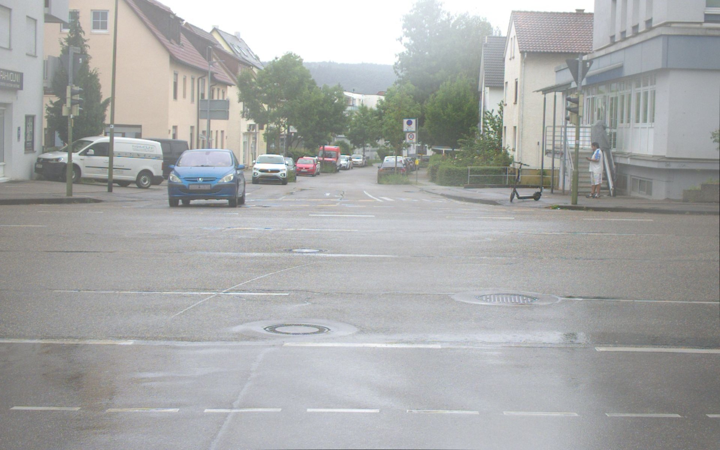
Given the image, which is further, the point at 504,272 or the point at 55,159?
the point at 55,159

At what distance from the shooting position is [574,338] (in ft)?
43.5

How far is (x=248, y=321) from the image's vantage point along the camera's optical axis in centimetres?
1389

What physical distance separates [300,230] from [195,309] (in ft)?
31.5

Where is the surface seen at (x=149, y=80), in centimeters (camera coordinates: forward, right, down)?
(6580, -1064, -711)

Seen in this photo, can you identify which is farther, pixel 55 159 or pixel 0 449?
pixel 55 159

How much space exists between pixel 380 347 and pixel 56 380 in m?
3.23

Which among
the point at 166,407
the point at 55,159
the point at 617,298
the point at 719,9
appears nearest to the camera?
the point at 166,407

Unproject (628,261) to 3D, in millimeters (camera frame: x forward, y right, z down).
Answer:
(20011, 4223, 632)

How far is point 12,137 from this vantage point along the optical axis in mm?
43480

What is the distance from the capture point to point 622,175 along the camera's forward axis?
43.1 metres

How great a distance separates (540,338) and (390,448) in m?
5.47

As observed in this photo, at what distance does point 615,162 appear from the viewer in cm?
3944

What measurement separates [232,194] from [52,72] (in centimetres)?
1868

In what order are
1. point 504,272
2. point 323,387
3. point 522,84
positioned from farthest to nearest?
point 522,84 > point 504,272 > point 323,387

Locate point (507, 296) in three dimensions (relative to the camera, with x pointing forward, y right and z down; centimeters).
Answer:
(1611, 188, 94)

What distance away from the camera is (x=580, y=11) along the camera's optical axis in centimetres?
7768

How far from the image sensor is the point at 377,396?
977 cm

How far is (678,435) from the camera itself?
8.34 metres

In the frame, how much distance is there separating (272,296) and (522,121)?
6314 centimetres

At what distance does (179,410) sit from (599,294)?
8284mm

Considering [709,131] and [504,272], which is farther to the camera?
[709,131]

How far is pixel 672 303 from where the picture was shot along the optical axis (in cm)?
1563
